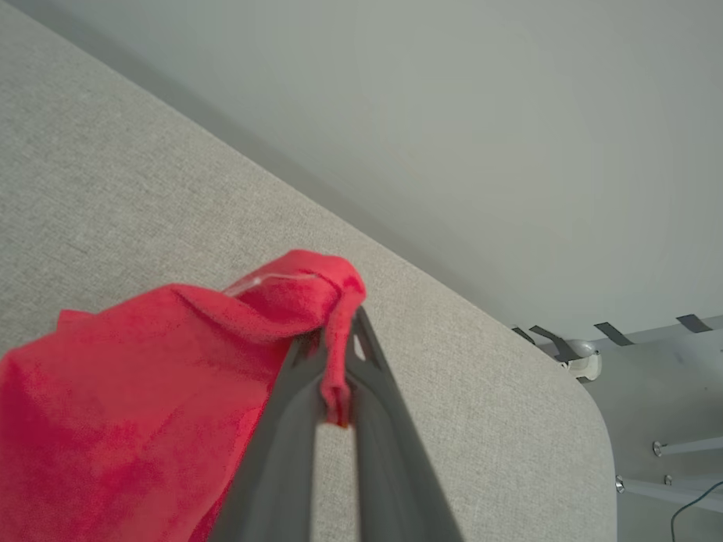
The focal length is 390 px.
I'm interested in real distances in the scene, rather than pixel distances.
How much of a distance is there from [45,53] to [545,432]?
0.442 meters

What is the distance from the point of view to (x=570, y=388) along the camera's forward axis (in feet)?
1.231

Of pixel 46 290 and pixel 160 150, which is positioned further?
pixel 160 150

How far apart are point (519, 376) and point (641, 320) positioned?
0.338m

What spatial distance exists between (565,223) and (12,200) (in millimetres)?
506

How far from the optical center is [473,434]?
27.5 cm

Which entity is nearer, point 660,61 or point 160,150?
point 160,150

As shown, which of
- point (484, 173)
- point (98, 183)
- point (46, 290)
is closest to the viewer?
point (46, 290)

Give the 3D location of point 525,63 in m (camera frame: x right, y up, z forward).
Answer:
(0.138, 0.175, 0.335)

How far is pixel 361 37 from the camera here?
35.2cm

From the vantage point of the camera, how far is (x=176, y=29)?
15.46 inches

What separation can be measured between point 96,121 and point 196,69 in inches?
10.70

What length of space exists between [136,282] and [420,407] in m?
0.189

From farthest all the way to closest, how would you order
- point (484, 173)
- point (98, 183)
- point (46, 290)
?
point (484, 173) > point (98, 183) > point (46, 290)

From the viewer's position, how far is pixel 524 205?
1.522ft

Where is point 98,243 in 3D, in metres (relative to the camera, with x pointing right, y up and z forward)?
(-0.132, 0.014, 0.178)

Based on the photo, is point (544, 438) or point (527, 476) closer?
point (527, 476)

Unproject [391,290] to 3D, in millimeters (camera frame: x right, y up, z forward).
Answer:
(21, -15, 284)

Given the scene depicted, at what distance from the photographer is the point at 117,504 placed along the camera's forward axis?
0.146 metres

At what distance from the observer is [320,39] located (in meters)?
0.364

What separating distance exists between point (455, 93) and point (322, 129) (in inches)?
6.03

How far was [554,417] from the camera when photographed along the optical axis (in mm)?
339

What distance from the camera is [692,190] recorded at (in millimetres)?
382
